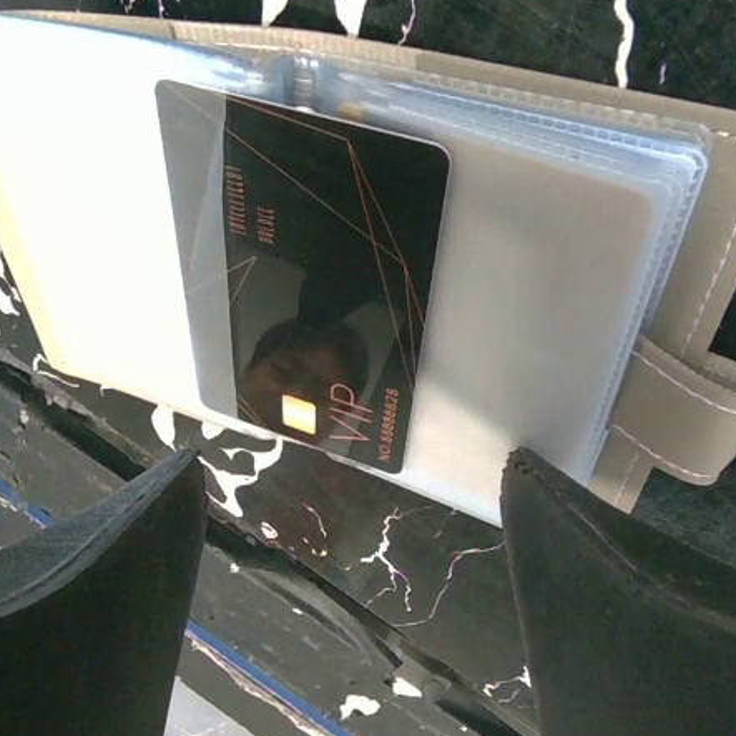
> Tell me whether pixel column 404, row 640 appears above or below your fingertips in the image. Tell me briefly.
Pixel column 404, row 640 appears below the fingertips in the image.
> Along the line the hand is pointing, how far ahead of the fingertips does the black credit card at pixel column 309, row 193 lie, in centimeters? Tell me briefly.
About 2.3 cm, forward only.
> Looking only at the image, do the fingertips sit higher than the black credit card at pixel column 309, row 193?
No.
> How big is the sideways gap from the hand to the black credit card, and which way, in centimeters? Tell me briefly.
Something like 0.7 cm left.
